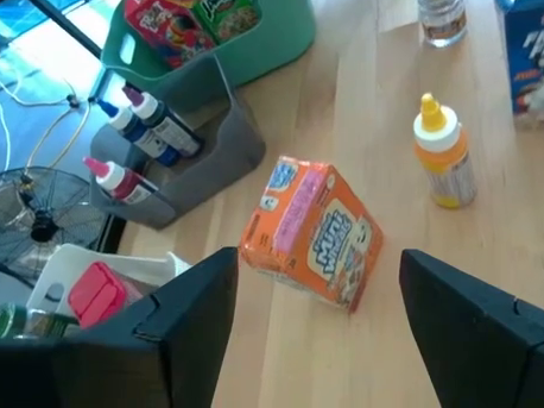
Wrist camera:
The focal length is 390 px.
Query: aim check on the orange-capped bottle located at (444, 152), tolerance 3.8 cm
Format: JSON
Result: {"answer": false}
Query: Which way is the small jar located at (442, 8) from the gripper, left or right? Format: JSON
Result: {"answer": "right"}
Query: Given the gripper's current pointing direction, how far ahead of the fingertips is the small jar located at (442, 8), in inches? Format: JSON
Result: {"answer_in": 12.0}
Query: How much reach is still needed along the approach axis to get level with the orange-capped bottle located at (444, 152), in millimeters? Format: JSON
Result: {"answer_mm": 149}
